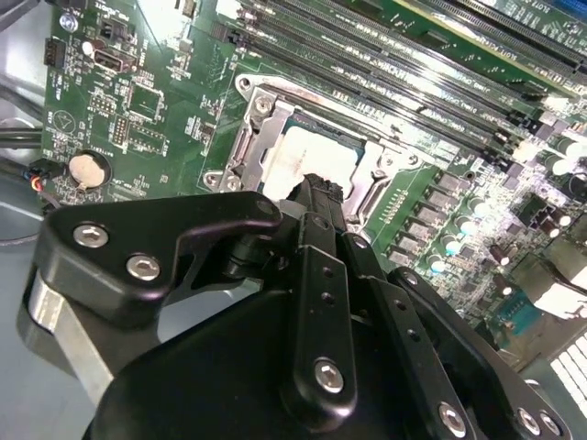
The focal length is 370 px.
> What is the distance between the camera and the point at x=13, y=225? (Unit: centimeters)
Roughly 20.5 cm.
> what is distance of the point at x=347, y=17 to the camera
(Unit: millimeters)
It's roughly 160 mm from the lens.
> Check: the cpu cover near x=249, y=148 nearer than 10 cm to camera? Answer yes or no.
no
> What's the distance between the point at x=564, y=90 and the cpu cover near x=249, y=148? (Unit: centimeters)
About 13.7 cm apart.
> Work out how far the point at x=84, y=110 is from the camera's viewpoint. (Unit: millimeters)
191 mm from the camera.
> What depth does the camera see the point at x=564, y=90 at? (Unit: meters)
I'd say 0.139 m.
